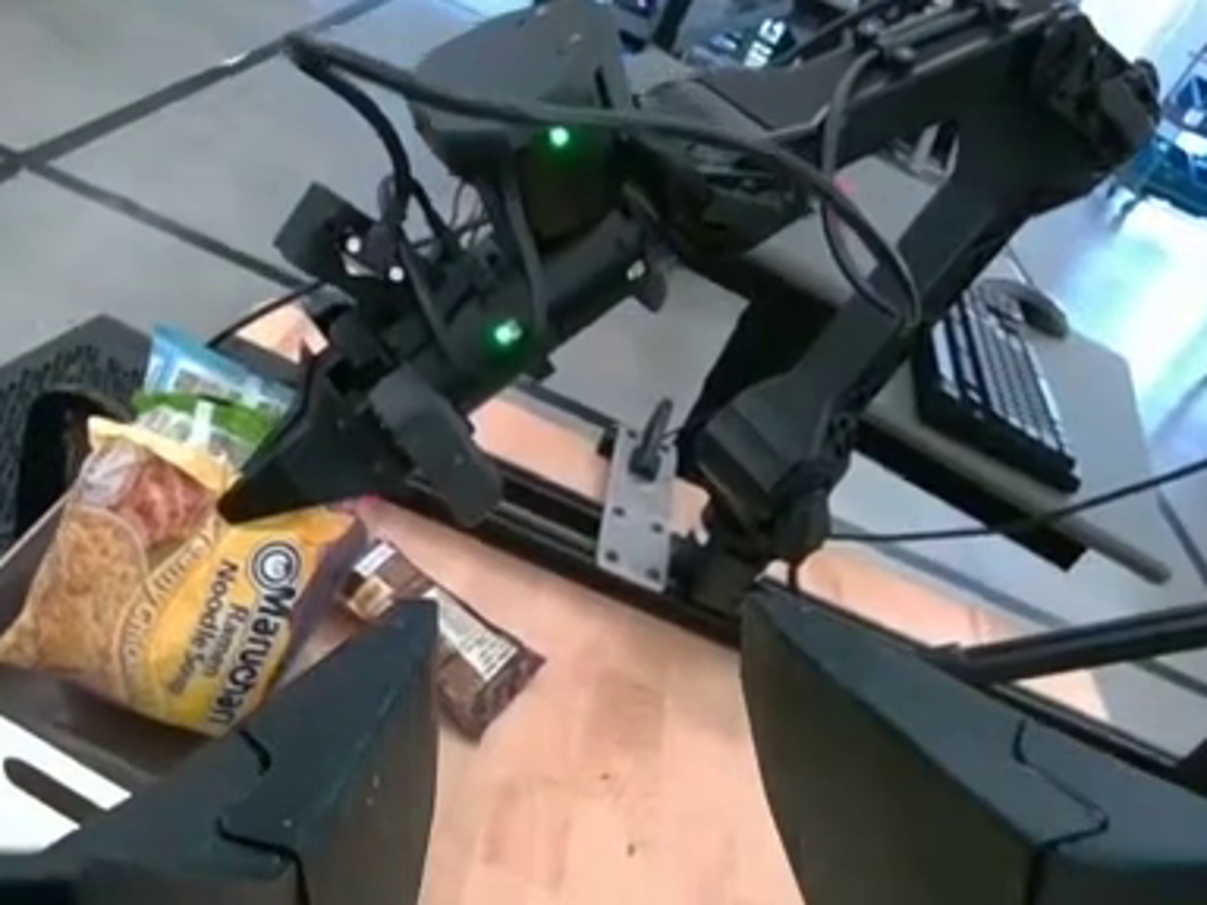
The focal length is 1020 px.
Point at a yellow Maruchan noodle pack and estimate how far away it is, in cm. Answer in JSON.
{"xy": [177, 598], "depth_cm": 43.5}
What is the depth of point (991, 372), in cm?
100.9
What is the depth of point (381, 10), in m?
4.458
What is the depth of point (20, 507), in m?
0.644
